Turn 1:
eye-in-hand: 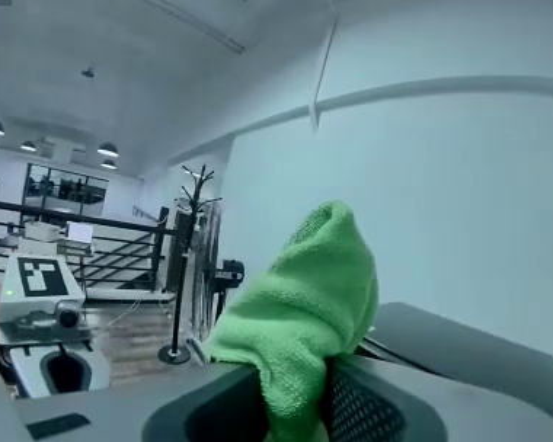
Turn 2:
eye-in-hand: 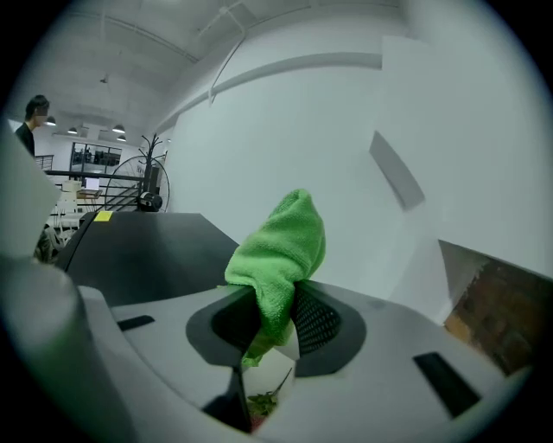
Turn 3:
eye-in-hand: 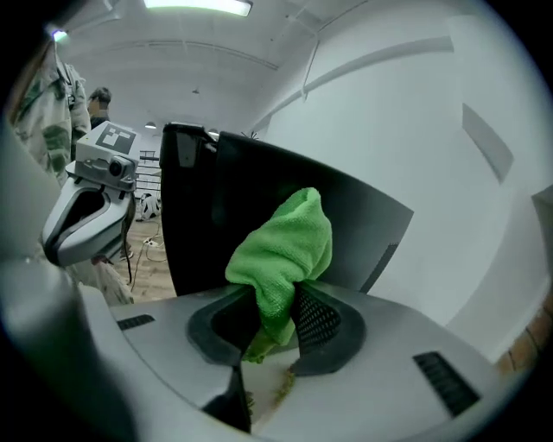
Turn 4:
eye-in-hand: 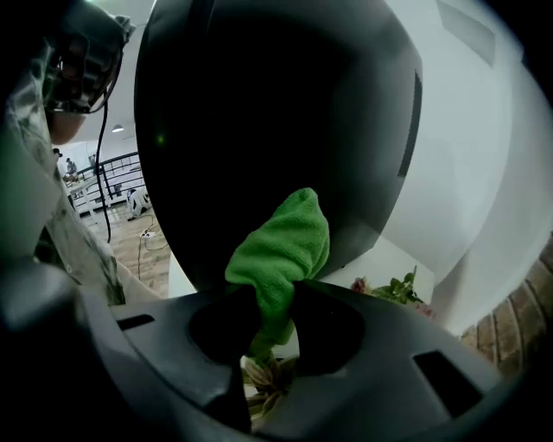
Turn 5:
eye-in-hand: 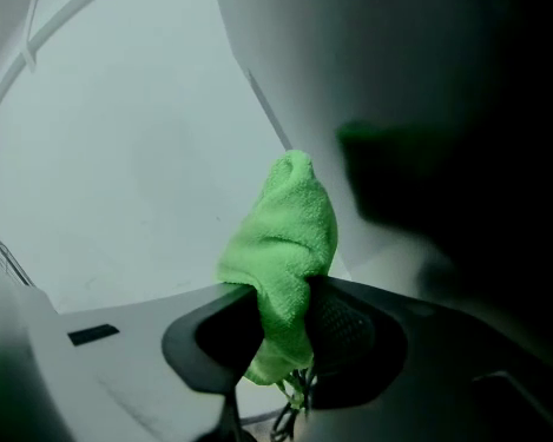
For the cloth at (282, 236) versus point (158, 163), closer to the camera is the cloth at (282, 236).
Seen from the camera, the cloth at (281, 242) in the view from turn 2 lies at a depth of 0.10 meters.
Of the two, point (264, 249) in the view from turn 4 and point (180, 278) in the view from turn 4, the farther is point (180, 278) in the view from turn 4.
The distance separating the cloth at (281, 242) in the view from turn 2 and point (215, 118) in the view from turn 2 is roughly 1.14 meters.
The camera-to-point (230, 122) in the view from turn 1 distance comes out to 2.11 meters.
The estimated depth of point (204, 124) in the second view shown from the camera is 0.86 meters.
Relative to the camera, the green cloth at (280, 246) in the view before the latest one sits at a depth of 0.09 meters.
